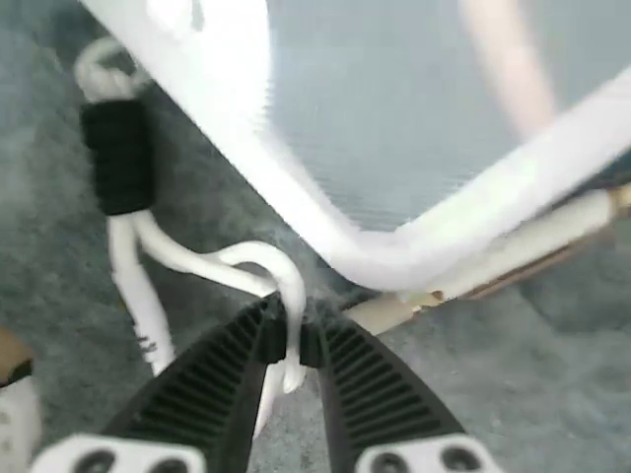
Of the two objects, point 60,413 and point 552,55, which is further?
point 60,413

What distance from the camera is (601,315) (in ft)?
0.454

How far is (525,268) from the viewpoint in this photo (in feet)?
0.445

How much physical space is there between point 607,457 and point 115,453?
0.514 ft

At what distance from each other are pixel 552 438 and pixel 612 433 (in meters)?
0.020

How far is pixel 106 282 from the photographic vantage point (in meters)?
0.148

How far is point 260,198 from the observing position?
137mm

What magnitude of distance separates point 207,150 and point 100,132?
31 mm

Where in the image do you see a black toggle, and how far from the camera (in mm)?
(117, 155), 133 mm

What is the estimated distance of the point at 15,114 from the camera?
0.136 m

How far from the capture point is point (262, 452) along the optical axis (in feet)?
0.525

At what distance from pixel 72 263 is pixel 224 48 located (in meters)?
0.086

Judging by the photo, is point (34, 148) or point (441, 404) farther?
point (34, 148)

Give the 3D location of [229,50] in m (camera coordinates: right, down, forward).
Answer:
(-0.027, -0.053, 0.126)

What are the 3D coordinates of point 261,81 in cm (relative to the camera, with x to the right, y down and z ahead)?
(-1.8, -4.5, 12.8)

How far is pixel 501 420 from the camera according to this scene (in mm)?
150

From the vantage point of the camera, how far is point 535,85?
123 mm

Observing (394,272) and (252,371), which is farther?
(394,272)
